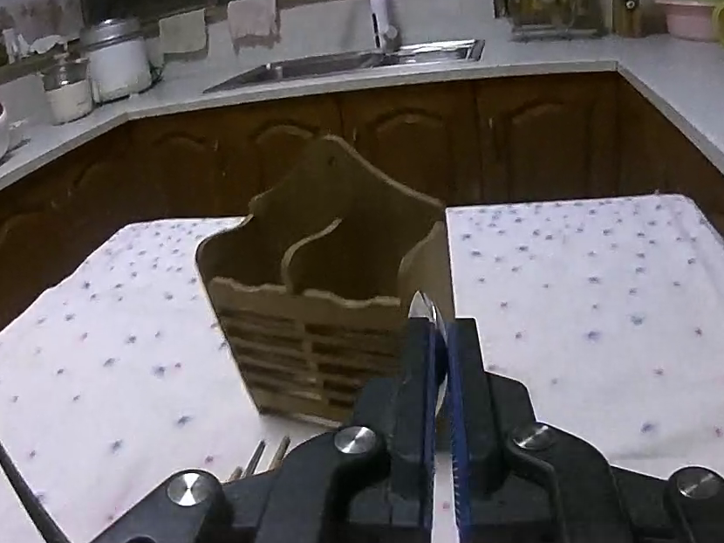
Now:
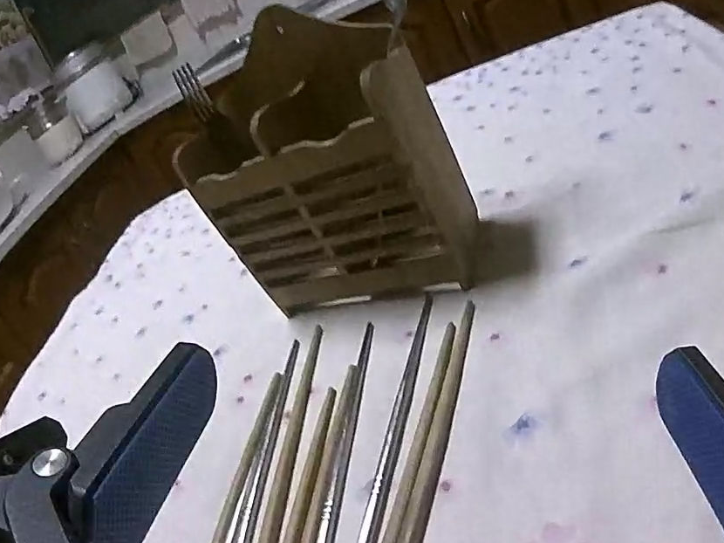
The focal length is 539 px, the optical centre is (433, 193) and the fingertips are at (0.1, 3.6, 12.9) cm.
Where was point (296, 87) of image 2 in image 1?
[332, 224]
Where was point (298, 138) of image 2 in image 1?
[324, 283]
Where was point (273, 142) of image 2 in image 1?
[299, 279]
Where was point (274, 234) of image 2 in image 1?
[271, 349]
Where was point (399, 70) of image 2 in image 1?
[434, 251]
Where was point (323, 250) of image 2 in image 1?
[312, 379]
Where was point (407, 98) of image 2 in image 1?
[434, 276]
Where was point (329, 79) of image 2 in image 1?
[367, 224]
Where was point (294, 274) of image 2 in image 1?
[278, 385]
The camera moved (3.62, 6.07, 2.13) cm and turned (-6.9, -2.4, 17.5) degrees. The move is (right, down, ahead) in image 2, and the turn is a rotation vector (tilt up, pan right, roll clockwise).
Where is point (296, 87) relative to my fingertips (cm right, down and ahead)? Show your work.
In image 1: (332, 224)
Lens distortion: small
With the camera's turn undone = (332, 224) rotated by (6.9, 2.4, -17.5) degrees = (359, 185)
Disparity in y = 185 − 87 = 98 px
Pixels from centre = 185 − 193 = -8 px
Depth = (focal length × move down − pixels from centre × move ahead) ÷ disparity = (539 × 6.07 − (-8) × 2.13) ÷ 98 = (3271.73 − (-17.04)) ÷ 98 = 3288.77 ÷ 98 = 33.6 cm
Right of the camera ≈ -8.9 cm
Down from the camera ≈ -6.8 cm
From the fingertips = (right, down, depth) − fingertips = (-8.9, -6.8, 33.6) − (0.1, 3.6, 12.9) = (-9.0, -10.4, 20.7) cm
Between the fingers? no
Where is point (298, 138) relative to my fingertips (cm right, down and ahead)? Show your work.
In image 1: (324, 283)
Lens distortion: small
With the camera's turn undone = (324, 283) rotated by (6.9, 2.4, -17.5) degrees = (370, 242)
Disparity in y = 242 − 138 = 104 px
Pixels from centre = 242 − 193 = 49 px
Depth = (focal length × move down − pixels from centre × move ahead) ÷ disparity = (539 × 6.07 − 49 × 2.13) ÷ 104 = (3271.73 − 104.37) ÷ 104 = 3167.36 ÷ 104 = 30.5 cm
Right of the camera ≈ -7.8 cm
Down from the camera ≈ -3.2 cm
From the fingertips = (right, down, depth) − fingertips = (-7.8, -3.2, 30.5) − (0.1, 3.6, 12.9) = (-7.9, -6.8, 17.6) cm
Between the fingers? no
